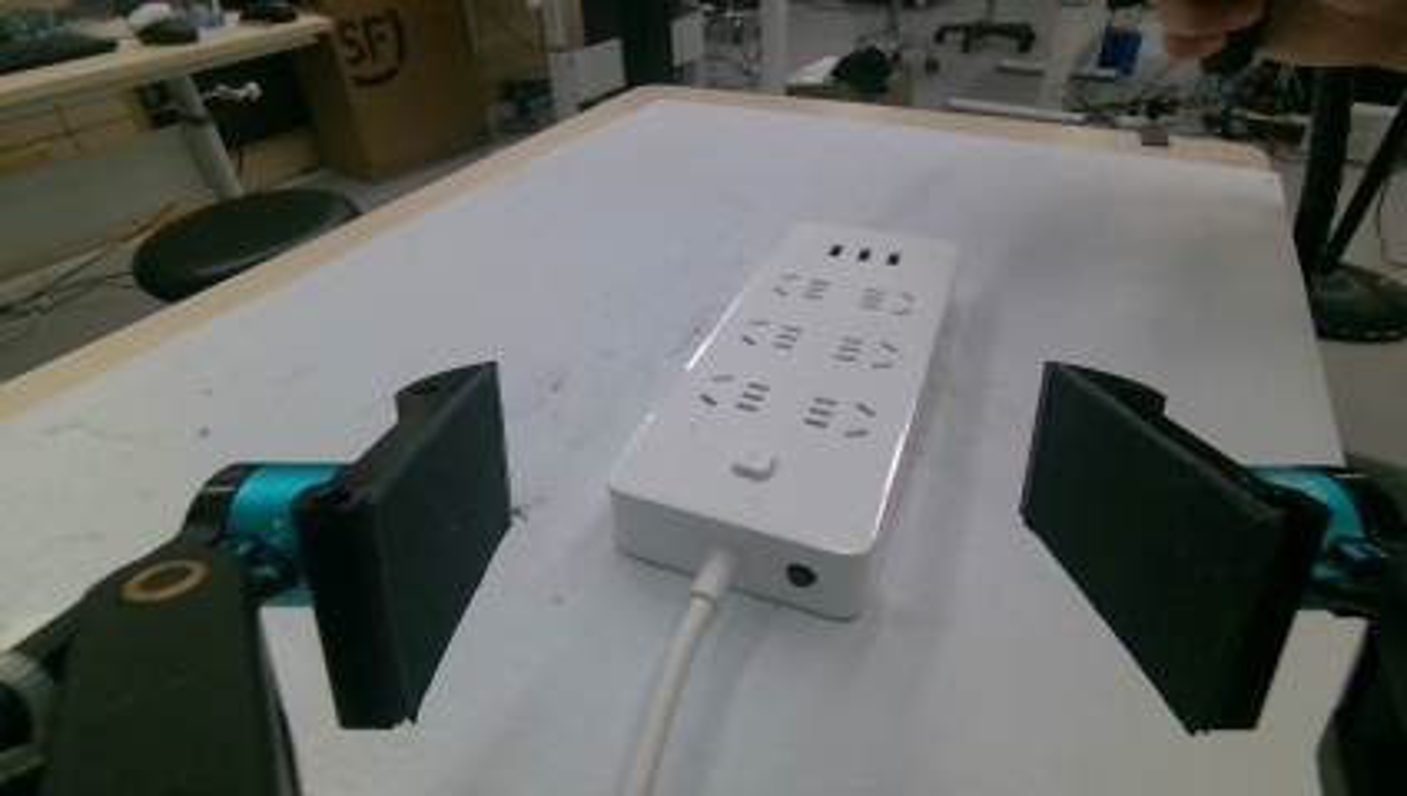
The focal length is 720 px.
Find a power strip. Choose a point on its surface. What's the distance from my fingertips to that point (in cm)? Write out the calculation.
Where the fingertips would meet: at (769, 438), depth ≈ 11.2 cm
Power strip: at (754, 472), depth ≈ 22.5 cm
Ahead = object depth - fingertip depth = 22.5 - 11.2 = 11.3 cm
Right of the fingertips ≈ 0.6 cm
Down from the fingertips ≈ 1.7 cm
Distance = √(ahead² + right² + down²) = √(11.3² + 0.6² + 1.7²) = 11.4 cm
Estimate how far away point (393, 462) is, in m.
0.07
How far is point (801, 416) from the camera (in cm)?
24.8
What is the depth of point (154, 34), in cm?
123.9
